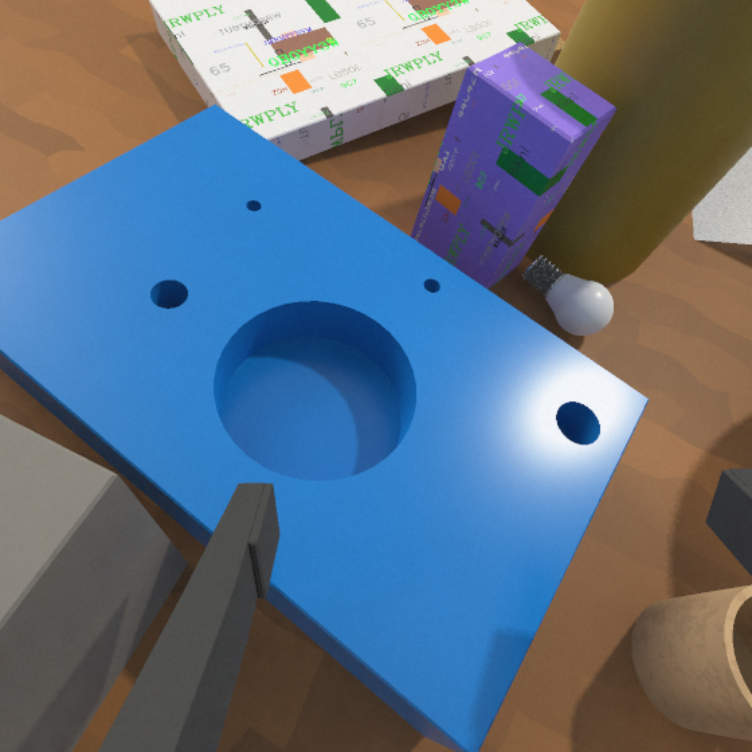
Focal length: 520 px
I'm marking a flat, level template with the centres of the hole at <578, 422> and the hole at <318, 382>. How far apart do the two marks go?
69 millimeters
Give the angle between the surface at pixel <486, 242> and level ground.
90°
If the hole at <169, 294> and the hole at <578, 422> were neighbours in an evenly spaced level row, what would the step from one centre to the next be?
112 millimeters
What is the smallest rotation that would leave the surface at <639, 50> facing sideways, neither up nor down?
0°
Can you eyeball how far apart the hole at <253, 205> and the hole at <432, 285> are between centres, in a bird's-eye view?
58 millimeters
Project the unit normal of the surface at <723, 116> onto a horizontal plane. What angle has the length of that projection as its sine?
90°
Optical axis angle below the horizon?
59°
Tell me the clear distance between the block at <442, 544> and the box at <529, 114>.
29 millimeters
